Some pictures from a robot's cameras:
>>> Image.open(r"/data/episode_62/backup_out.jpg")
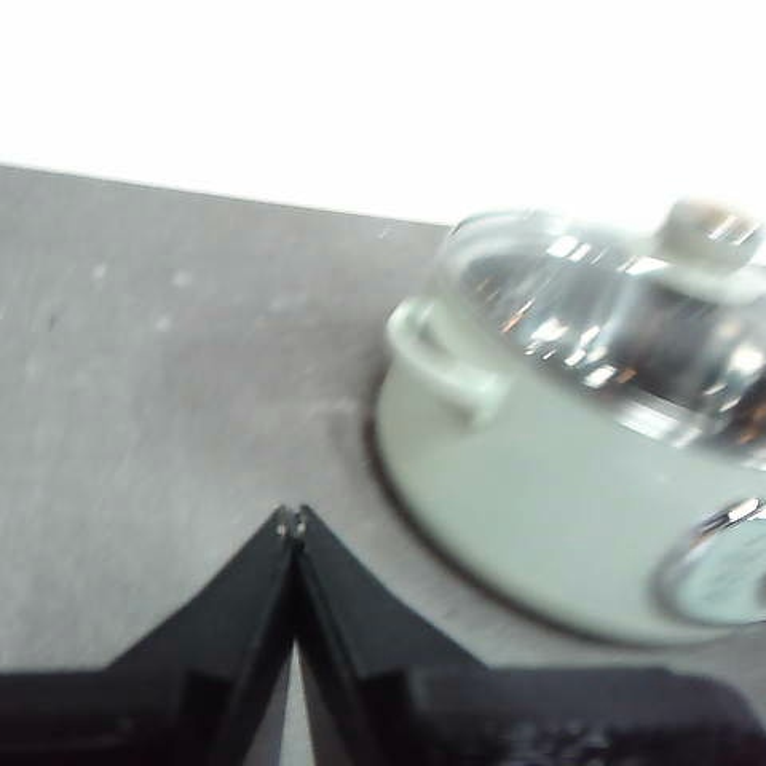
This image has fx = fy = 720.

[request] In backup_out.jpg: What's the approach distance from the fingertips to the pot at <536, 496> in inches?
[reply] 7.0
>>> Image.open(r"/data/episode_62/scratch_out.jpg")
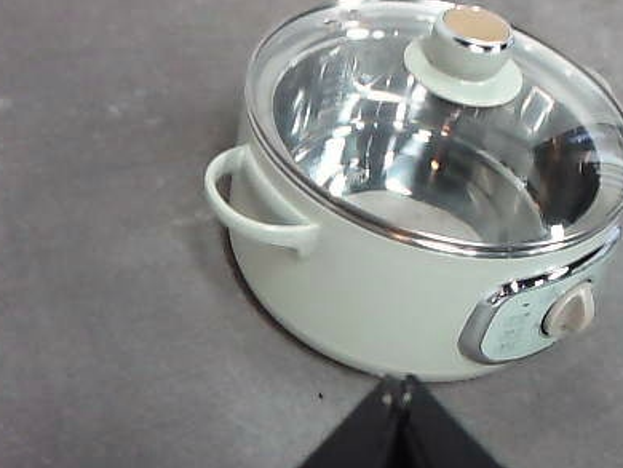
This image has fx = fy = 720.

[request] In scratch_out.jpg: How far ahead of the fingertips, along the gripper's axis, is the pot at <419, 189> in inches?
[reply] 16.6
